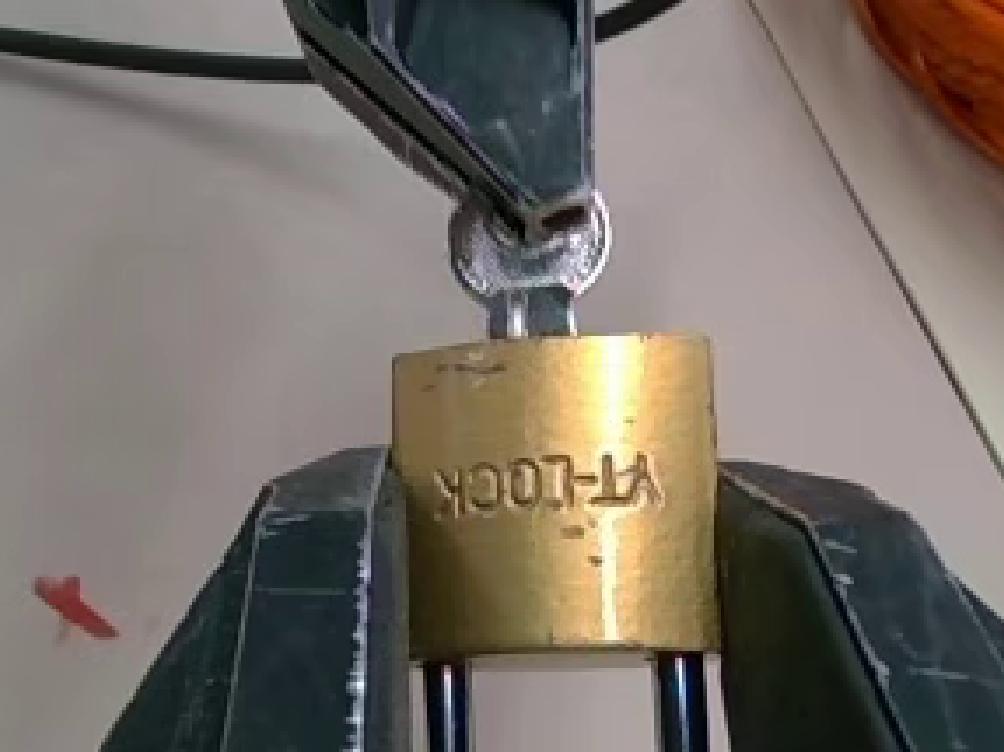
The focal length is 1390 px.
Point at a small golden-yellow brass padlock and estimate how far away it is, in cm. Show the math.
Location: (550, 456)
Endpoints: (551, 337), (560, 648)
Apparent span = sqrt((560 - 551)^2 + (648 - 337)^2) = 311 px
Real span ≈ 2.4 cm
Depth = focal length * real span / apparent span = 1390 * 2.4 / 311 = 10.7 cm
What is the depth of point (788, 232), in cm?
35.2
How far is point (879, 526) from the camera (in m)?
0.088
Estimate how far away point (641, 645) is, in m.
0.100
